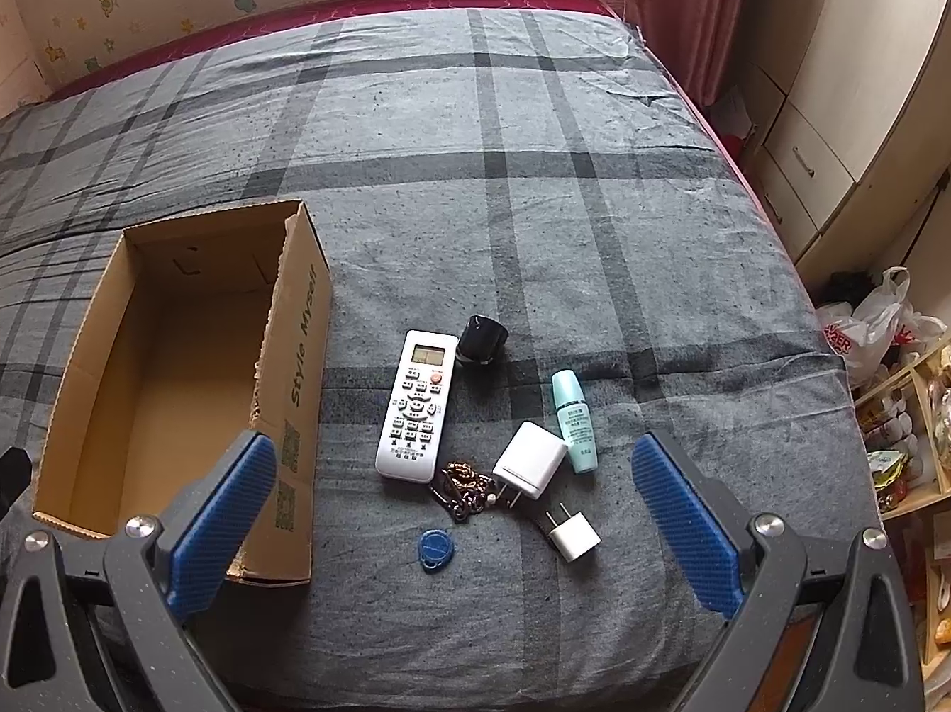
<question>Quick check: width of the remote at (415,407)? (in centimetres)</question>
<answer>approx. 4.8 cm</answer>
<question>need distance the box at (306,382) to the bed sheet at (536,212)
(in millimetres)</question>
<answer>approx. 312 mm</answer>
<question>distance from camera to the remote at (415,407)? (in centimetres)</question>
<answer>approx. 34.8 cm</answer>
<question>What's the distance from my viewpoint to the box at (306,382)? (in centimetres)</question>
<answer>approx. 32.8 cm</answer>
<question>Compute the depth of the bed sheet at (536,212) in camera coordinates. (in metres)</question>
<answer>approx. 0.486 m</answer>
